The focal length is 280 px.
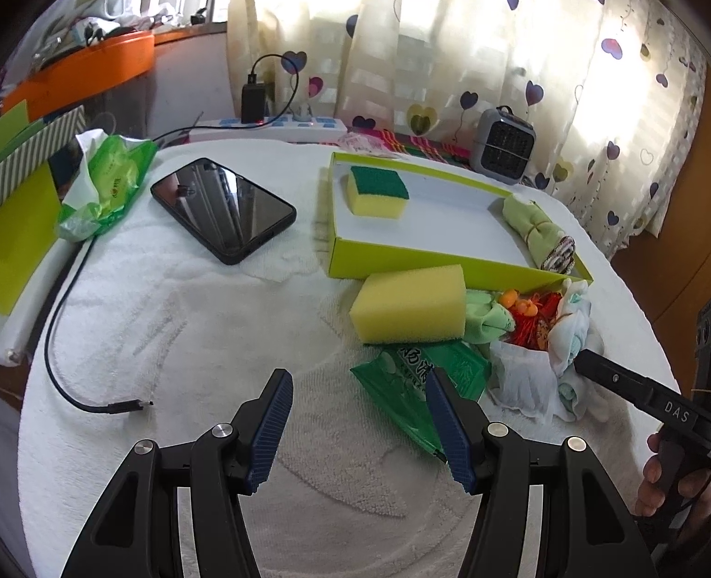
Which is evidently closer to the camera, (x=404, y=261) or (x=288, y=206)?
(x=404, y=261)

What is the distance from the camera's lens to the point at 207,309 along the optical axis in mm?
166

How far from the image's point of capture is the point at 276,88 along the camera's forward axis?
0.395 m

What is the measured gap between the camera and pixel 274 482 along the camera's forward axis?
0.109 meters

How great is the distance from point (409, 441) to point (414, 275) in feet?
0.316

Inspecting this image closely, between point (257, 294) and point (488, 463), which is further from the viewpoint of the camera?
point (257, 294)

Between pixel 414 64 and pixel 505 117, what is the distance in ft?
0.627

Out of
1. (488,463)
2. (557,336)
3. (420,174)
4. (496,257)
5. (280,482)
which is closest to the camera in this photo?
(488,463)

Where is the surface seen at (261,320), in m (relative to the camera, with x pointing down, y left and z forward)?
(0.019, 0.058, 0.170)

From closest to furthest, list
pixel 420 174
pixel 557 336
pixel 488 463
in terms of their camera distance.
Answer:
pixel 488 463
pixel 557 336
pixel 420 174

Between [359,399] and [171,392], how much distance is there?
107 mm

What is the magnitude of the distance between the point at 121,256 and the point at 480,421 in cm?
26.6

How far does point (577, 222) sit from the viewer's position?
43.1 centimetres

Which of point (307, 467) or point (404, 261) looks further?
point (404, 261)

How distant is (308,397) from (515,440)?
10.8 centimetres

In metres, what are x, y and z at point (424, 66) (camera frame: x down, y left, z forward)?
(-0.420, -0.127, 0.403)

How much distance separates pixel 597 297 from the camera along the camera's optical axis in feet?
0.905

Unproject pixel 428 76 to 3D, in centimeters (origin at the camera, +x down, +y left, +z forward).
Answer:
(-40.7, -13.7, 41.9)

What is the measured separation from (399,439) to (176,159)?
14.95 inches

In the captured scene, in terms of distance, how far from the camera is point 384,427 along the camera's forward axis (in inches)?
5.50

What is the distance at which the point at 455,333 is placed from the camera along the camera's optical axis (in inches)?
5.61

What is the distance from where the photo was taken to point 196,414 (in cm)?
12.3

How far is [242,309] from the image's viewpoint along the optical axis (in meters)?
0.172
